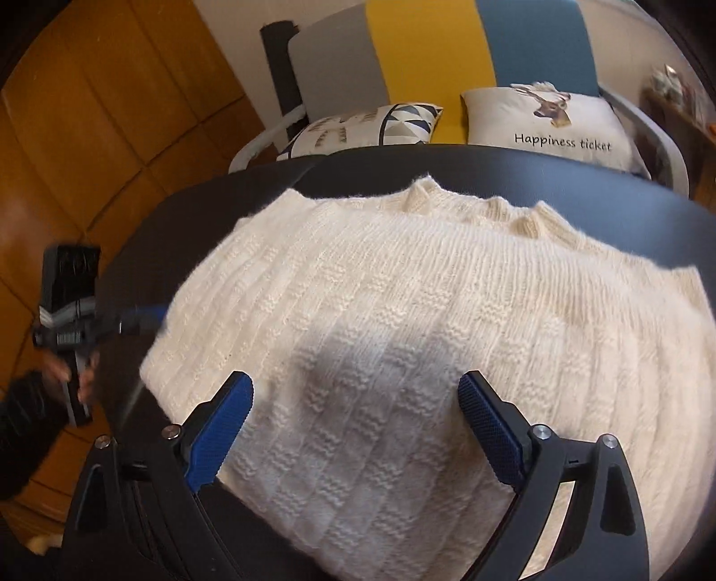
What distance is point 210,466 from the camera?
0.212 ft

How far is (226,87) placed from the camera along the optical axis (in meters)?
1.04

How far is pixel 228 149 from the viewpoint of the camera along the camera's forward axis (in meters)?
1.20

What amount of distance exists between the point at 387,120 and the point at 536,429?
2.691 feet

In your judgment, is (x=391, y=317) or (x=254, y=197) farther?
(x=254, y=197)

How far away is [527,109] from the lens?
0.48m

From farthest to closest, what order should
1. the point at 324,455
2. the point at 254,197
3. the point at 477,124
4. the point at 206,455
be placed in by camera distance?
the point at 477,124, the point at 254,197, the point at 324,455, the point at 206,455

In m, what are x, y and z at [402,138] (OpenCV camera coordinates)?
(0.130, -0.433, 0.634)

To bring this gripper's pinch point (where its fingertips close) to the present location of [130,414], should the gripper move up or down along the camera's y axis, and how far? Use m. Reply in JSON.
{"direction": "down", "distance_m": 0.100}

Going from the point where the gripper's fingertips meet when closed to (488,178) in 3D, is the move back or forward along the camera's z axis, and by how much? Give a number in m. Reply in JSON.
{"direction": "forward", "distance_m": 0.127}

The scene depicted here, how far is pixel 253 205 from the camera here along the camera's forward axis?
406 mm

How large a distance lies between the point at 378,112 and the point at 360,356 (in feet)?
2.79

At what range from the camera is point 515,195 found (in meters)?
0.23

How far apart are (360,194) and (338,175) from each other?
77 mm

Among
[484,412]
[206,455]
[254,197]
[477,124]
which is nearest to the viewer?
[206,455]

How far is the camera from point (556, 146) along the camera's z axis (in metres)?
0.46

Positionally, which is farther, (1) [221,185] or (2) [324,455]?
(1) [221,185]

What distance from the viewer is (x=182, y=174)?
3.297 ft

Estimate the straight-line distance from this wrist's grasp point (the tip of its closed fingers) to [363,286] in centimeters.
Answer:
6.3

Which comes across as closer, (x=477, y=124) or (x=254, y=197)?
(x=254, y=197)

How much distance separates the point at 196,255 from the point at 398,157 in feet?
1.11

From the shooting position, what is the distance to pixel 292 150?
0.81 meters

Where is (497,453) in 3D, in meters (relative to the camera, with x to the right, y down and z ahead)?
(0.047, 0.049, 0.072)

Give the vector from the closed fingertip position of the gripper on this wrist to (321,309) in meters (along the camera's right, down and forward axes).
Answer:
(-0.020, -0.032, 0.038)

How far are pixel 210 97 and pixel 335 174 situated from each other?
1290mm

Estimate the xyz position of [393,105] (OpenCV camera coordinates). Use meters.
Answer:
(0.129, -0.646, 0.734)

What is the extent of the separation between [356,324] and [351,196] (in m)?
0.21
